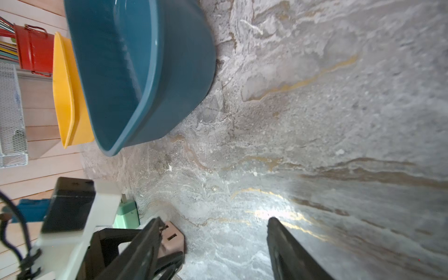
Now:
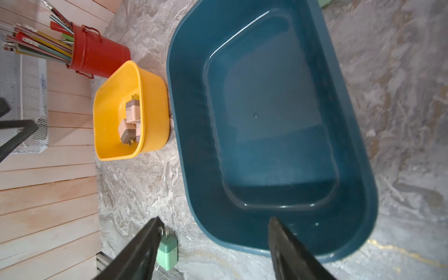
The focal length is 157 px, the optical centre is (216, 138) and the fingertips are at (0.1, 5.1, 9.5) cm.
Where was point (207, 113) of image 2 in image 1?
[119, 48]
